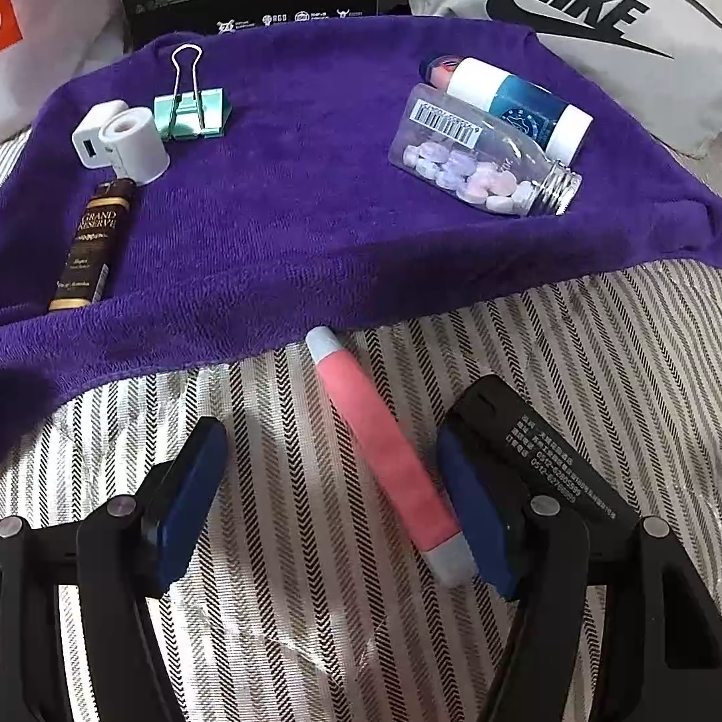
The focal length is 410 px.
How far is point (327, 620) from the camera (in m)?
0.09
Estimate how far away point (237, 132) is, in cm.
19.6
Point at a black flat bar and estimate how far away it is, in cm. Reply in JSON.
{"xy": [543, 470], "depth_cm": 10.4}
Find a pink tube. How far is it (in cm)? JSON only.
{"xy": [383, 457], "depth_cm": 10.8}
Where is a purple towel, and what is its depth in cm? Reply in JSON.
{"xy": [309, 230], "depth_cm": 16.0}
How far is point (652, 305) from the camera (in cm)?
14.4
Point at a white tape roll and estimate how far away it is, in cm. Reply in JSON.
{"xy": [134, 144], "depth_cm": 16.1}
